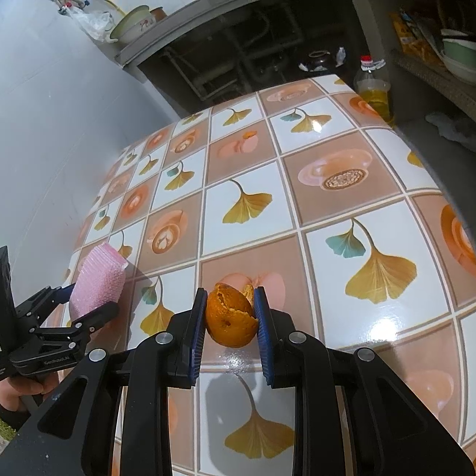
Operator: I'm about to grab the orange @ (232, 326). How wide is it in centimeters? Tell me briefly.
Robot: Probably around 2.7 cm.
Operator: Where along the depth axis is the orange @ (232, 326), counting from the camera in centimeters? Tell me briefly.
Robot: The camera is 9.2 cm from the orange @ (232, 326).
